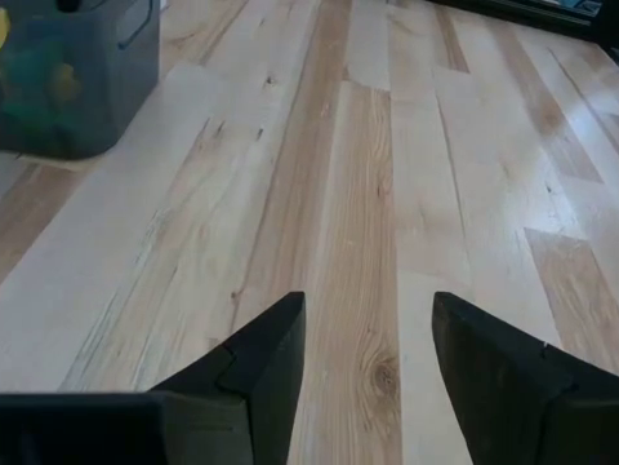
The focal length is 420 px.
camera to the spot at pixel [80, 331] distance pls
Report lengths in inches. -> 6.8 in
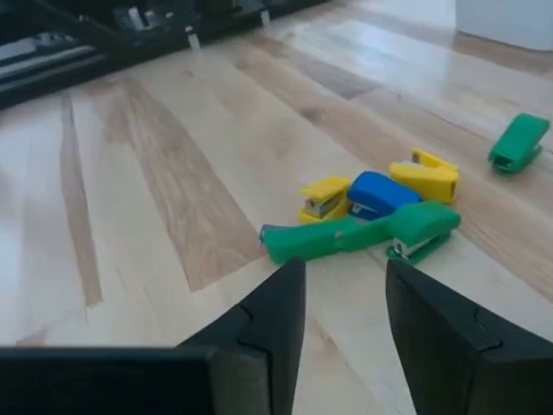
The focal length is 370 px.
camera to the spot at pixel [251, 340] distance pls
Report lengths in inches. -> 2.5 in
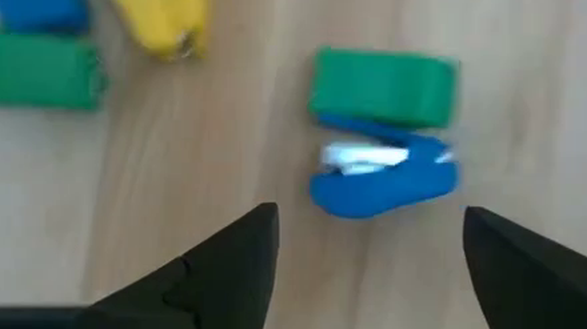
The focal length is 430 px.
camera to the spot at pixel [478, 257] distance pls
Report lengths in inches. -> 3.7 in
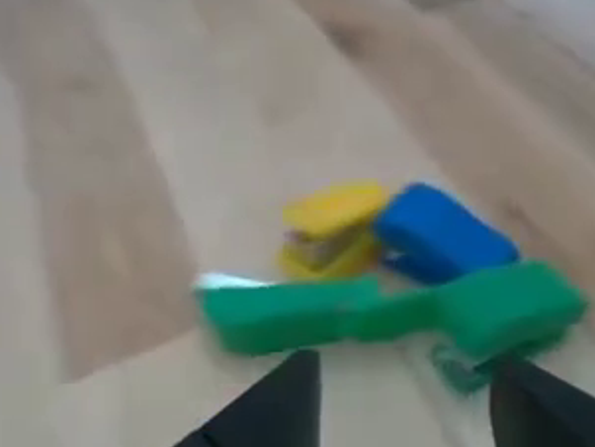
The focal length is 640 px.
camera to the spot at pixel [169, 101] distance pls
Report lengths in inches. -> 10.8 in
